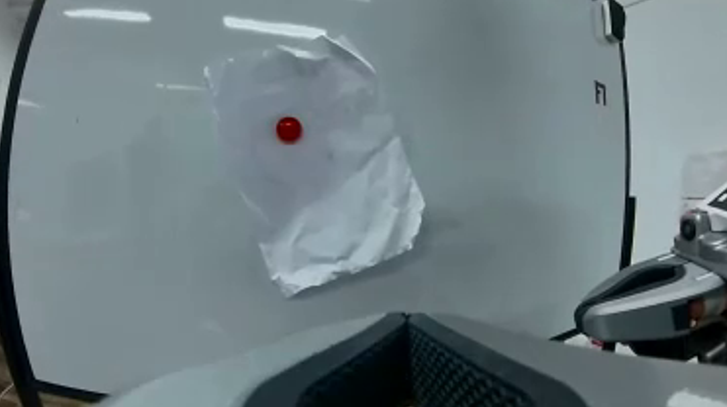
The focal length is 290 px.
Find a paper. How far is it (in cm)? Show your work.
Location: (338, 192)
Opposite edges: (234, 186), (395, 124)
Size in pixels = √((395 − 234)² + (186 − 124)²) = 173 px
Physical size ≈ 21.5 cm
Depth = focal length × physical size / size in pixels = 290 × 21.5 / 173 = 36.0 cm
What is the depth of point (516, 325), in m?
0.505
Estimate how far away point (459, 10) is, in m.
0.460
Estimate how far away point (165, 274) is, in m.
0.287
